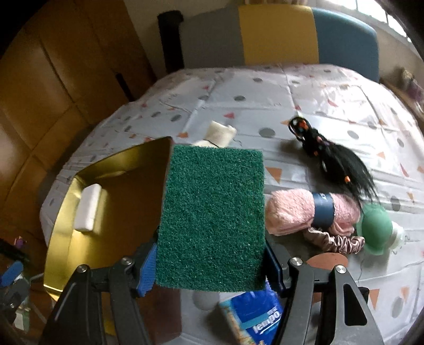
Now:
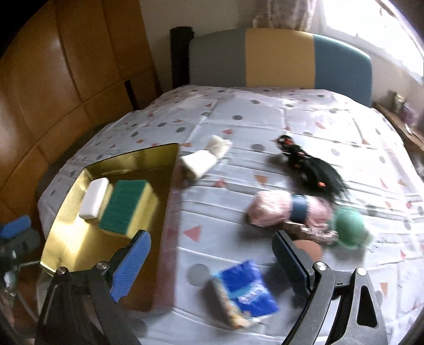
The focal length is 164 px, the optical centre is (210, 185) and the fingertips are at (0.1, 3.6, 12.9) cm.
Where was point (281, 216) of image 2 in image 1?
[303, 224]
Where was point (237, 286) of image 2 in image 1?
[249, 315]
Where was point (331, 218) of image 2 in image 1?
[358, 220]
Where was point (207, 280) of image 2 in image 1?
[217, 307]
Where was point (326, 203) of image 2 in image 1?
[352, 202]
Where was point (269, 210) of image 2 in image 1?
[290, 218]
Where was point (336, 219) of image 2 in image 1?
[363, 221]
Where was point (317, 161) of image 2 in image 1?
[339, 149]
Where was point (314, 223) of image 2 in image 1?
[340, 228]
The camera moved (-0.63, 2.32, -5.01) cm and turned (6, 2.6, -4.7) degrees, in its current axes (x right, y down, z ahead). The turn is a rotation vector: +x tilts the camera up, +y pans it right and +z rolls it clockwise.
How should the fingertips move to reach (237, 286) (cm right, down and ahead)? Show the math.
In image 1: (249, 315)
Lens distortion: too large to triangulate
Estimated depth ≈ 14.8 cm
Right of the camera ≈ 2.8 cm
Down from the camera ≈ 10.7 cm
From the fingertips = (right, down, depth) - fingertips = (2.8, 10.7, 14.8) - (0.1, 3.6, 12.9) = (2.7, 7.1, 1.9) cm
Is that point where the fingertips would close? no
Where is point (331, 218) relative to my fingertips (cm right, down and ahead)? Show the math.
In image 1: (358, 220)
Lens distortion: too large to triangulate
Estimated depth ≈ 18.3 cm
Right of the camera ≈ 17.4 cm
Down from the camera ≈ 4.7 cm
From the fingertips = (right, down, depth) - fingertips = (17.4, 4.7, 18.3) - (0.1, 3.6, 12.9) = (17.3, 1.1, 5.4) cm
Is that point where the fingertips would close? no
